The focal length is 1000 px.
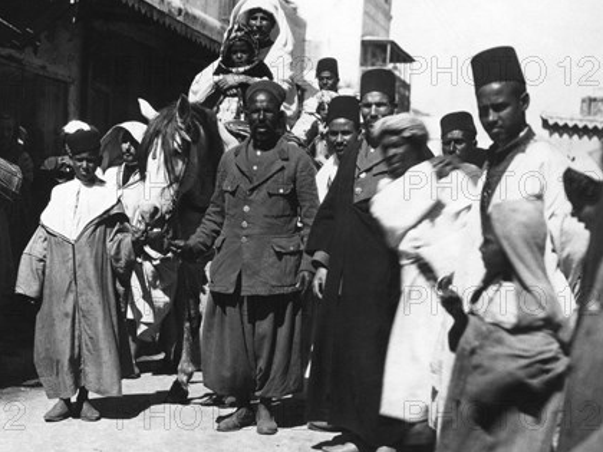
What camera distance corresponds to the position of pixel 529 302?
353cm

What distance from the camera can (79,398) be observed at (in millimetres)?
6548

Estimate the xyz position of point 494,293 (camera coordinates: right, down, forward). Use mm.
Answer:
(695, 243, 3643)

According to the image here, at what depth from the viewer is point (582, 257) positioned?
11.7 ft

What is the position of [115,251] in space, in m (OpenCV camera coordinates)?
(-1.22, 0.17, 6.54)

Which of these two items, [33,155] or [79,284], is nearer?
[79,284]

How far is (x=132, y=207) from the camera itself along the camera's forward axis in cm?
740

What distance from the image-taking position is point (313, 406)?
6035 mm

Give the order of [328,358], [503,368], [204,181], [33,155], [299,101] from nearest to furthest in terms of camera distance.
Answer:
[503,368]
[328,358]
[204,181]
[299,101]
[33,155]

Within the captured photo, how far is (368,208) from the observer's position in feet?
19.1

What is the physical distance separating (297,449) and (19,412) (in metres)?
1.98

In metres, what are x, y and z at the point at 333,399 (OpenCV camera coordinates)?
(0.19, 1.02, 5.86)

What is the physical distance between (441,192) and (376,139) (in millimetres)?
722

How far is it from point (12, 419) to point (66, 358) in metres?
0.55

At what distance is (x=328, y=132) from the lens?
7.14m

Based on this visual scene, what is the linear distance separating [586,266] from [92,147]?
4.23 meters

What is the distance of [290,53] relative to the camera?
28.6ft

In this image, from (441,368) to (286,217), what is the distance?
7.70ft

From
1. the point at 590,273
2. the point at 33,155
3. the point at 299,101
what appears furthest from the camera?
the point at 33,155

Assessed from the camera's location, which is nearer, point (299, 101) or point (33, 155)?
point (299, 101)

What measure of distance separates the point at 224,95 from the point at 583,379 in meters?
5.34

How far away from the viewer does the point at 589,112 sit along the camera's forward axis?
3722cm

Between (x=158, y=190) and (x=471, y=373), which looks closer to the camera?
(x=471, y=373)
